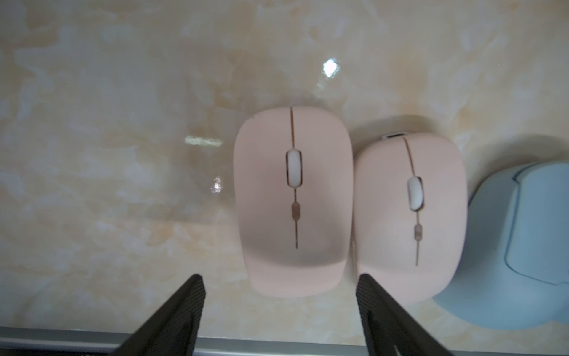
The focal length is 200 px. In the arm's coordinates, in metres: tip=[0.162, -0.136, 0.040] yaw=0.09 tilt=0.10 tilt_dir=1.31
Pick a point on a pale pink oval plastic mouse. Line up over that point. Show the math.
Pale pink oval plastic mouse: pixel (295, 241)
Spot straight below the gripper: (281, 270)
Offset right in the picture: about 0.007 m
Offset up in the picture: about 0.017 m
Picture right, in the arm's axes = (cos(yaw), sin(yaw)) = (cos(0.09), sin(0.09)) = (0.996, 0.090)
Picture up, in the arm's axes = (-sin(yaw), cos(yaw)) = (-0.090, 0.996)
Move = offset right * picture right + offset up * picture up = 0.007 * (0.996, 0.090) + 0.017 * (-0.090, 0.996) = (0.005, 0.018) m
Target = tip + move = (0.162, -0.136) + (0.005, 0.018) = (0.167, -0.118) m
Distance to move = sqrt(0.005^2 + 0.018^2) = 0.019 m
Lined up before moving (within 0.02 m)? 0.019 < 0.02, so yes
